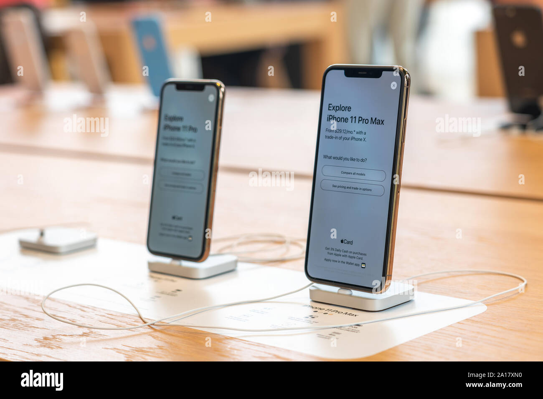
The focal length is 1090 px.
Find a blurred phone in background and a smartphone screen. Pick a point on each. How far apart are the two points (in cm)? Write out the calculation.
Blurred phone in background: at (152, 52), depth ≈ 178.6 cm
Smartphone screen: at (354, 177), depth ≈ 76.7 cm
Offset across the image ≈ 34.0 cm
Depth offset = 178.6 − 76.7 = 101.9 cm
Straight-line distance = √(offset across the image² + depth offset²) = √(34.0² + 101.9²) = 107.4 cm
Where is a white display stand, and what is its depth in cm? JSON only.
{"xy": [363, 297], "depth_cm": 76.4}
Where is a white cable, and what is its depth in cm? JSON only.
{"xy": [269, 299], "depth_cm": 79.4}
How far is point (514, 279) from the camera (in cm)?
82.4
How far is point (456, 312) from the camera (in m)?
0.76
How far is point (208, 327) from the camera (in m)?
0.75
